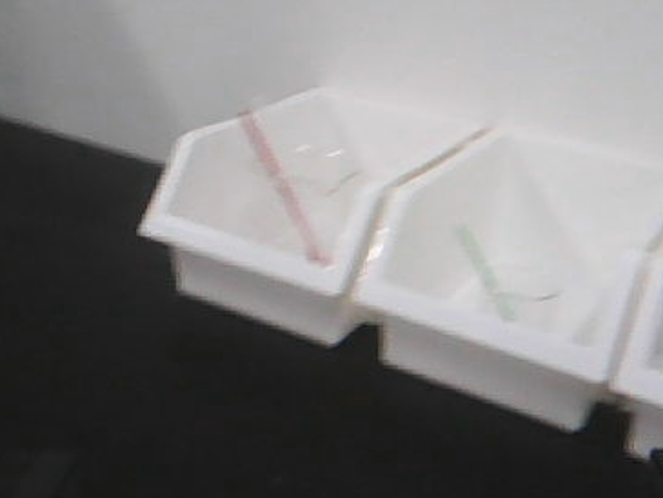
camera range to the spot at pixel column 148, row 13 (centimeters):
85
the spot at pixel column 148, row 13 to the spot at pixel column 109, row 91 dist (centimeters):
10
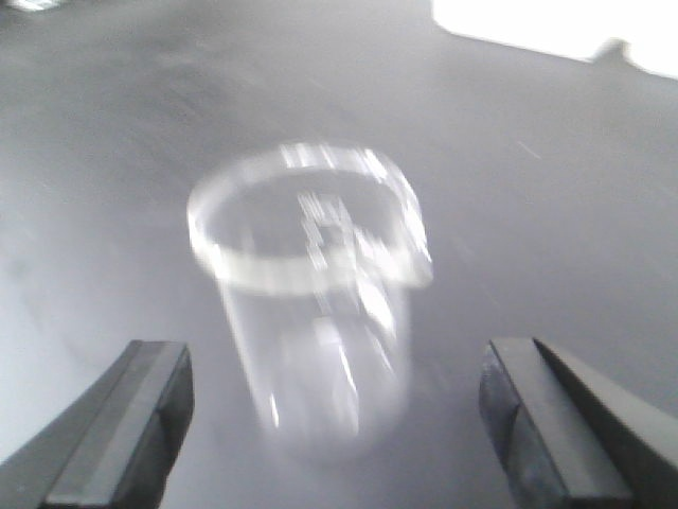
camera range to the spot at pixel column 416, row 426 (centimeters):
17
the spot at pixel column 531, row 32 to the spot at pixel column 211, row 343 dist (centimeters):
34
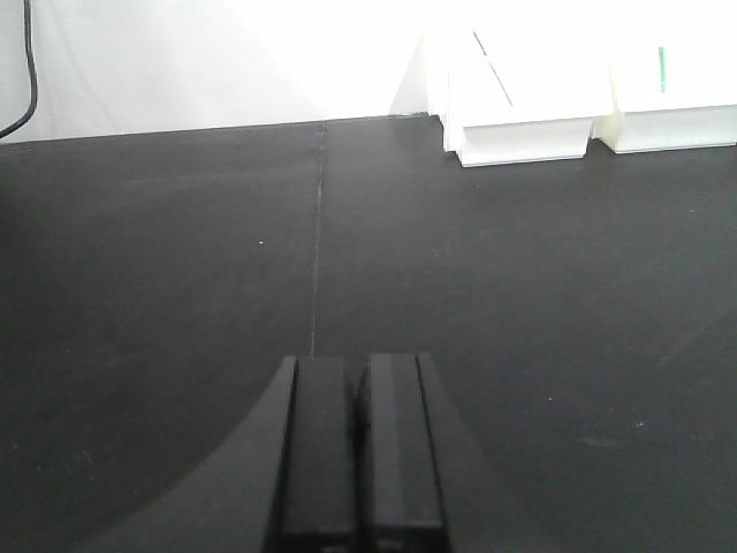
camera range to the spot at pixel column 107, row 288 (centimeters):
45
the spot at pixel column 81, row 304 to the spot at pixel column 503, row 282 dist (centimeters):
31
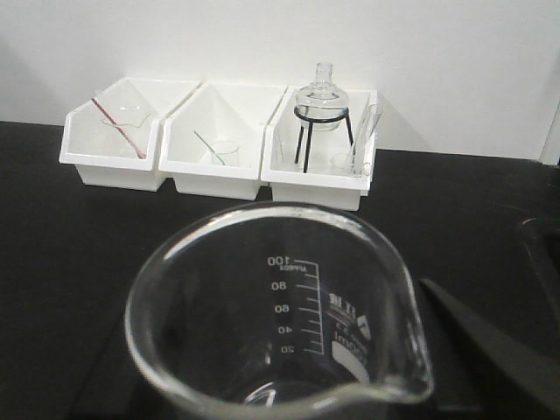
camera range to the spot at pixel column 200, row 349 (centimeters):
12
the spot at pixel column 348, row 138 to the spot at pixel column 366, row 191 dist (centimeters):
13
